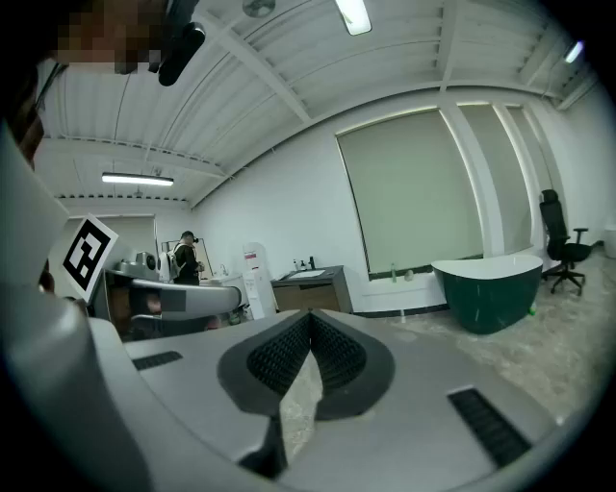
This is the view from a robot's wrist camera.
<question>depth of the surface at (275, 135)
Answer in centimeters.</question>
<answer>about 195.1 centimeters</answer>
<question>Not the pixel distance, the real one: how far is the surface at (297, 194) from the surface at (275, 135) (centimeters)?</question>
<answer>about 103.4 centimeters</answer>
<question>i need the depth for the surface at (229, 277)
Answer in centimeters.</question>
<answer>about 252.9 centimeters</answer>
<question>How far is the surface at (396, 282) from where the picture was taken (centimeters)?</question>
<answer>about 160.7 centimeters</answer>
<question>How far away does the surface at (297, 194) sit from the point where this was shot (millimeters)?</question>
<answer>about 2033 millimeters</answer>
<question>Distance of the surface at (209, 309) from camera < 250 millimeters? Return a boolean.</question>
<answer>true</answer>
